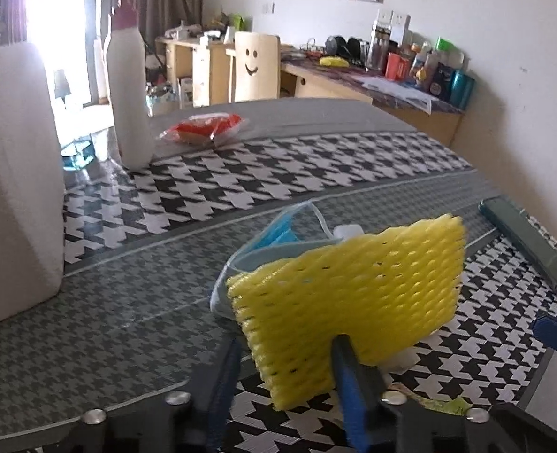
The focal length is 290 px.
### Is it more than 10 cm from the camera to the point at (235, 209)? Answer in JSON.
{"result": true}

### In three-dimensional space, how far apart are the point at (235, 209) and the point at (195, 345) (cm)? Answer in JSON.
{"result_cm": 11.9}

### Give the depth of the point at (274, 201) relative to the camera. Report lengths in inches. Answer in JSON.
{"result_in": 9.6}

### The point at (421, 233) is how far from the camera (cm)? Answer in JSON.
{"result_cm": 11.6}

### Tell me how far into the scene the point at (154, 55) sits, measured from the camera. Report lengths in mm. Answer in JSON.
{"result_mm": 2404}

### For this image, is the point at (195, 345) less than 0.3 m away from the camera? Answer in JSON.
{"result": true}

